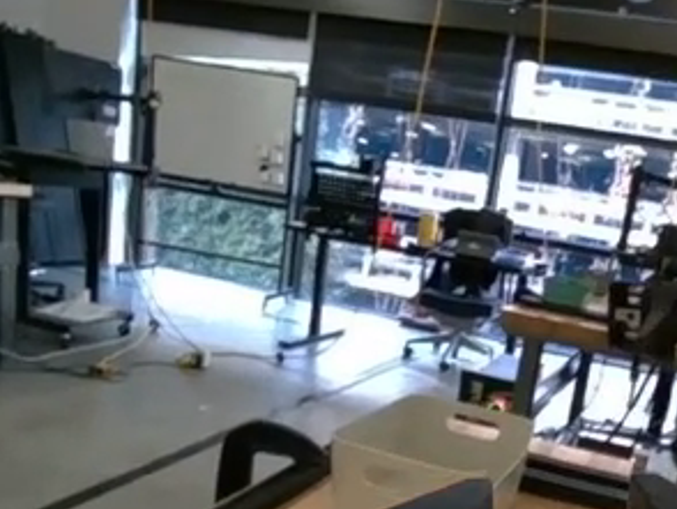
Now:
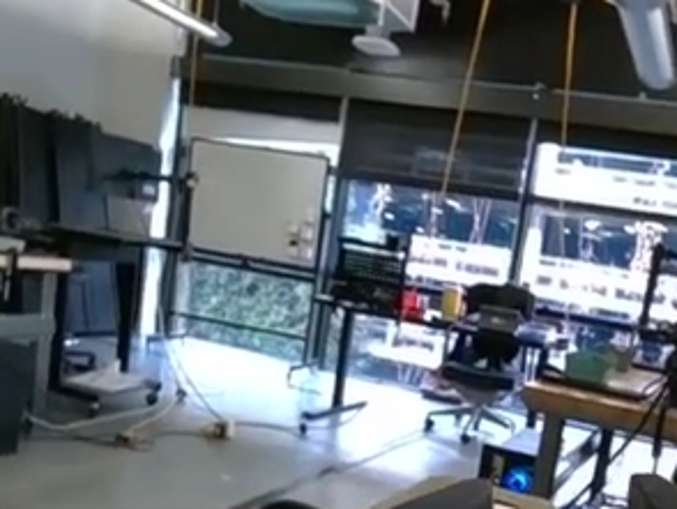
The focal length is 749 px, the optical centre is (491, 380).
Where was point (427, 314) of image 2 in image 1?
[403, 240]
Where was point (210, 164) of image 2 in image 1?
[173, 84]
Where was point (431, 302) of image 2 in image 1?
[407, 229]
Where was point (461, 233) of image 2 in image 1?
[437, 158]
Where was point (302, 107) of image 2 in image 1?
[268, 22]
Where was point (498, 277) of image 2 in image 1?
[475, 203]
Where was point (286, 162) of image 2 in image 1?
[253, 82]
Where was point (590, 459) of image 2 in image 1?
[569, 384]
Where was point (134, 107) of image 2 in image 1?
[90, 21]
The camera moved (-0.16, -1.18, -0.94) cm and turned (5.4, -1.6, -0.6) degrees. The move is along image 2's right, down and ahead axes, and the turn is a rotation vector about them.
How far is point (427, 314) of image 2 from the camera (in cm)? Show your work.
In image 1: (403, 240)
Lens distortion: small
Without the rotation = (403, 240) rotated by (-5.4, 1.6, 0.6) degrees = (426, 312)
Parallax in y = 312 − 314 = -2 px, too small to triangulate
Depth by eye ≈ 421.8 cm
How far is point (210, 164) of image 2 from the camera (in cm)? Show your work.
In image 1: (173, 84)
Lens distortion: small
Without the rotation = (173, 84) rotated by (-5.4, 1.6, 0.6) degrees = (210, 163)
Parallax in y = 163 − 164 = -1 px, too small to triangulate
Depth by eye ≈ 492.7 cm
